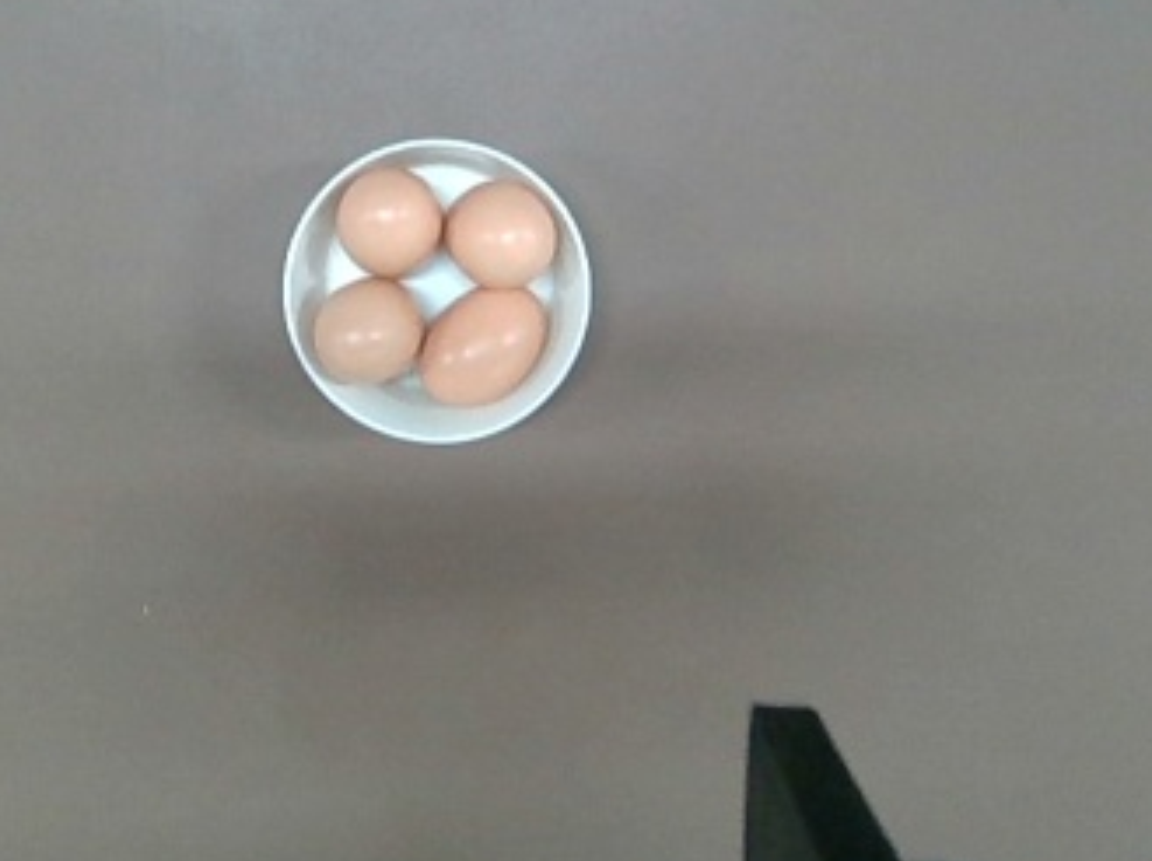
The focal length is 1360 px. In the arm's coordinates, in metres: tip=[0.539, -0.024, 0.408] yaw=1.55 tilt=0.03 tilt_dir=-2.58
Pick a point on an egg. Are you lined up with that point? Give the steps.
Egg: at (491, 337)
Going straight down, the gripper lands at: (430, 304)
Offset right in the picture: about 0.024 m
Offset up in the picture: about -0.009 m
Picture right, in the arm's axes = (cos(yaw), sin(yaw)) = (cos(1.55), sin(1.55)) = (0.021, 1.000)
Picture up, in the arm's axes = (-sin(yaw), cos(yaw)) = (-1.000, 0.021)
Move = offset right * picture right + offset up * picture up = 0.024 * (0.021, 1.000) + (-0.009) * (-1.000, 0.021) = (0.010, 0.024) m
Goal = tip + move = (0.539, -0.024) + (0.010, 0.024) = (0.549, 0.000) m
Distance to move = sqrt(0.010^2 + 0.024^2) = 0.026 m
Lined up (within 0.02 m)? 0.026 >= 0.02, so no
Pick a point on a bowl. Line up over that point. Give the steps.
Bowl: at (453, 166)
Going straight down, the gripper lands at: (430, 304)
Offset right in the picture: about 0.010 m
Offset up in the picture: about 0.055 m
Picture right, in the arm's axes = (cos(yaw), sin(yaw)) = (cos(1.55), sin(1.55)) = (0.021, 1.000)
Picture up, in the arm's axes = (-sin(yaw), cos(yaw)) = (-1.000, 0.021)
Move = offset right * picture right + offset up * picture up = 0.010 * (0.021, 1.000) + 0.055 * (-1.000, 0.021) = (-0.055, 0.011) m
Goal = tip + move = (0.539, -0.024) + (-0.055, 0.011) = (0.484, -0.013) m
Distance to move = sqrt((-0.055)^2 + 0.011^2) = 0.056 m
Lined up already (within 0.02 m)? 0.056 >= 0.02, so no
